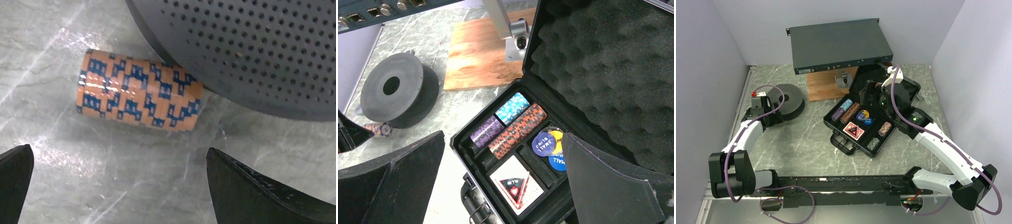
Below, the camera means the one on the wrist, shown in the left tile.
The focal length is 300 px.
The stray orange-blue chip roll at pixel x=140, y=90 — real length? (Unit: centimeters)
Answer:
6.8 cm
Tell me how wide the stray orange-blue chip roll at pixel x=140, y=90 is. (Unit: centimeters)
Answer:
3.7 cm
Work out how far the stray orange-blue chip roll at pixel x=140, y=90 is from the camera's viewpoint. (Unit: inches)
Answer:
6.4 in
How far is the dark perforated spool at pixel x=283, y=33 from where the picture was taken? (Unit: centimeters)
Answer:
13.1 cm
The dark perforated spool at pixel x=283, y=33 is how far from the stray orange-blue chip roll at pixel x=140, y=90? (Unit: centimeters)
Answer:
7.3 cm
